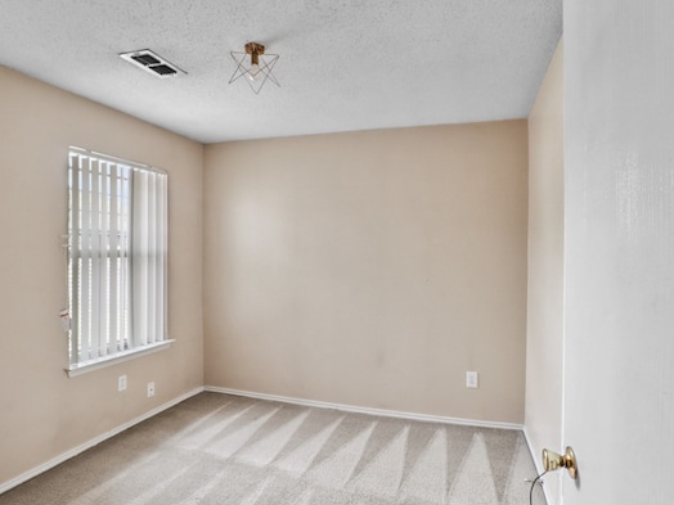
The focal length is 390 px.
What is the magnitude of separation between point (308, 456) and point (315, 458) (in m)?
0.05

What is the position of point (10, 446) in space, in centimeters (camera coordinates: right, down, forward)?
(-183, 109, 232)

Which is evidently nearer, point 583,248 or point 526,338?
point 583,248

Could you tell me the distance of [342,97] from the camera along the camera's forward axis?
2.59 m

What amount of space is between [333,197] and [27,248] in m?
2.08

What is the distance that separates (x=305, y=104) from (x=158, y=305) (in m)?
2.02

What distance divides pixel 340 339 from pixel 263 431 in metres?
0.92

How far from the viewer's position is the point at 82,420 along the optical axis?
2733 millimetres

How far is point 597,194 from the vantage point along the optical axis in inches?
25.6

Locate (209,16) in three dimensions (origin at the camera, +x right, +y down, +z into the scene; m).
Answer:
(-0.55, -1.02, 1.73)

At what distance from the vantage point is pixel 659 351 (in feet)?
1.45

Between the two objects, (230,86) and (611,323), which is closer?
(611,323)

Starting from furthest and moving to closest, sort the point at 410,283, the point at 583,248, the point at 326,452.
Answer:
1. the point at 410,283
2. the point at 326,452
3. the point at 583,248

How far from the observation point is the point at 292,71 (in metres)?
2.23

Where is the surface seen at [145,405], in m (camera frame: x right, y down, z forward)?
(-1.51, 1.22, 3.22)

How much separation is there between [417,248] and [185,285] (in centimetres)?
211

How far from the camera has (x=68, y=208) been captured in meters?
2.62

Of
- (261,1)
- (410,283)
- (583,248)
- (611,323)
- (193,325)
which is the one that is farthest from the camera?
(193,325)

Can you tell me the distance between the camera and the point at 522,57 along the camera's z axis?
1995mm

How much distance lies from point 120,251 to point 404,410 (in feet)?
8.29

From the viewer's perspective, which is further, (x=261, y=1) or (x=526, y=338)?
(x=526, y=338)

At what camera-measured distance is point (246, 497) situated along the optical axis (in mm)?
2161

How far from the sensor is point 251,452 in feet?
8.63
